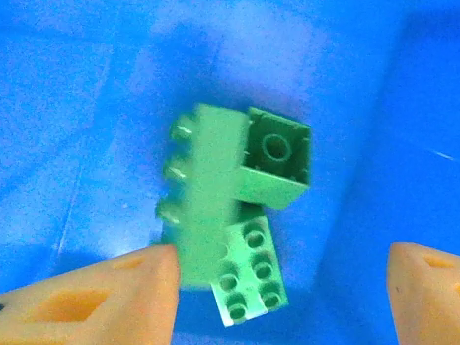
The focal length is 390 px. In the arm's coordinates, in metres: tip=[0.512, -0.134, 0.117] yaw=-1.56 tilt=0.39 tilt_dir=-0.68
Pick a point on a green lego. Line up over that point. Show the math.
Green lego: pixel (274, 173)
Spot straight below the gripper: (239, 183)
Gap right in the image ~ 0.017 m
Gap up in the image ~ 0.000 m
Image right, in the arm's axes = (cos(yaw), sin(yaw)) = (cos(-1.56), sin(-1.56)) = (0.011, -1.000)
Image up, in the arm's axes = (-sin(yaw), cos(yaw)) = (1.000, 0.011)
Move = gap right * image right + gap up * image up = 0.017 * (0.011, -1.000) + 0.000 * (1.000, 0.011) = (0.000, -0.017) m
New position = tip + move = (0.512, -0.134) + (0.000, -0.017) = (0.512, -0.151) m
Distance to move = sqrt(0.000**2 + (-0.017)**2) = 0.017 m
Lined up before moving (within 0.02 m)? 0.017 < 0.02, so yes
